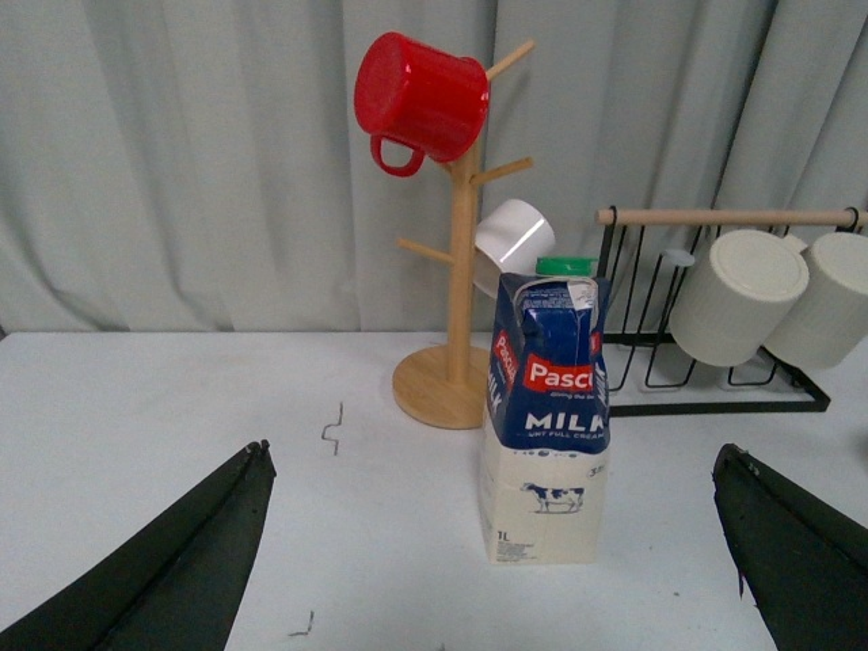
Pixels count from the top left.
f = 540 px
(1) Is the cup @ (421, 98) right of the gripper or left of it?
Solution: left
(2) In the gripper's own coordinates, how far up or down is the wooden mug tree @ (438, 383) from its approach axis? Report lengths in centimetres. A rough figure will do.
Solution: down by 23cm
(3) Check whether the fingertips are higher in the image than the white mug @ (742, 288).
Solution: no
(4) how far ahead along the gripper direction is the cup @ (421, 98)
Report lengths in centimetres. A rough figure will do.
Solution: 29cm
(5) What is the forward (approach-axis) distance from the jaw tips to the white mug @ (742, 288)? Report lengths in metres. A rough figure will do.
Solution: 0.29m
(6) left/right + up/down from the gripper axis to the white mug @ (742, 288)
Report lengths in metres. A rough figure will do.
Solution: right by 0.23m, down by 0.10m
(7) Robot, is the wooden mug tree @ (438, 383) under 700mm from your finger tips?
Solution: yes
